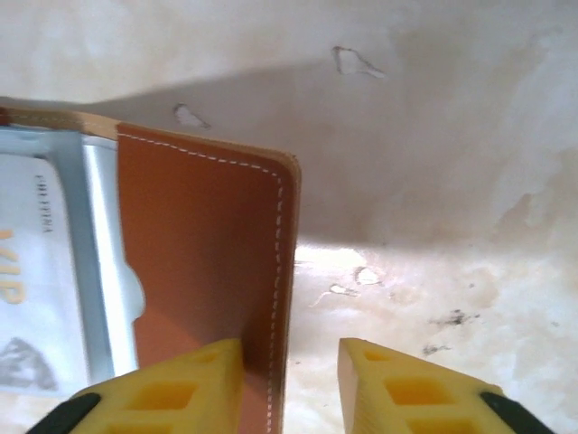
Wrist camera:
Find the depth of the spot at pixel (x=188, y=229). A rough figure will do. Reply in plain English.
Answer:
Maybe 11cm.
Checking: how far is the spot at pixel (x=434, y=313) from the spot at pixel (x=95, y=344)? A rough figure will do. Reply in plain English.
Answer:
Around 13cm, point to point.
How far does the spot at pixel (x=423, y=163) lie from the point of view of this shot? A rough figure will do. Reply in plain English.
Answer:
Around 12cm.
